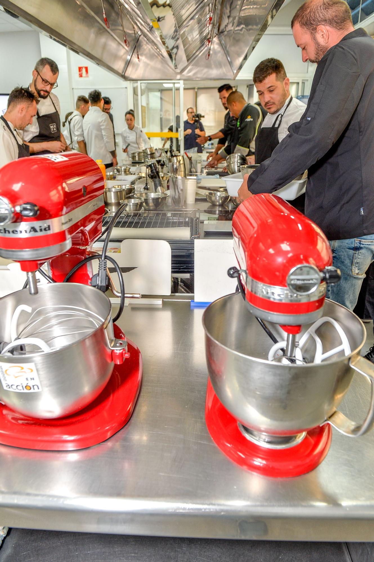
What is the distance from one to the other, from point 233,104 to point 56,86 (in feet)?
6.10

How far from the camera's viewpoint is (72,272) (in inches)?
30.4

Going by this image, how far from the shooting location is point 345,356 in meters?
0.46

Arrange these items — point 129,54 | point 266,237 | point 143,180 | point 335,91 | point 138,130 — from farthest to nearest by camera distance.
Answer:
point 138,130 > point 129,54 > point 143,180 > point 335,91 > point 266,237

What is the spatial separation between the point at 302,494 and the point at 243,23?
3.05 meters

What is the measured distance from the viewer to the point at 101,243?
1348 mm

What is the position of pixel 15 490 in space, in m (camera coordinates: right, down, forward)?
(-0.25, 0.30, 0.53)

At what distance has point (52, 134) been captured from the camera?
3547 millimetres

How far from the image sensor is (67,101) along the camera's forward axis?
23.3 ft

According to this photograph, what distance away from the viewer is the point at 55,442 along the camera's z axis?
0.59 meters

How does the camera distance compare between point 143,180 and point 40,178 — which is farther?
point 143,180

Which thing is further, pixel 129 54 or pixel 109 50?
pixel 129 54

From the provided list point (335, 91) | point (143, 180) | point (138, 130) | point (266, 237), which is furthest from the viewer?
point (138, 130)

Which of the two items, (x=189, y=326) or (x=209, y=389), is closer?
(x=209, y=389)

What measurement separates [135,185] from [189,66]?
3272mm

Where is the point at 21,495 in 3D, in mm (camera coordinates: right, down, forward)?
(-235, 305, 526)

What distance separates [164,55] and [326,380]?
15.0ft

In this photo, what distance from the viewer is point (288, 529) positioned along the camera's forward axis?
52 centimetres

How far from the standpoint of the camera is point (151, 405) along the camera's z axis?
700mm

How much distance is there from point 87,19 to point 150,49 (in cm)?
194

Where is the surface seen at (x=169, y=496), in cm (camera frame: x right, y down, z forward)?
(-3, 31, 53)

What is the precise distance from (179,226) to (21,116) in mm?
1992

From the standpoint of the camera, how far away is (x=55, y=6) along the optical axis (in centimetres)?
183
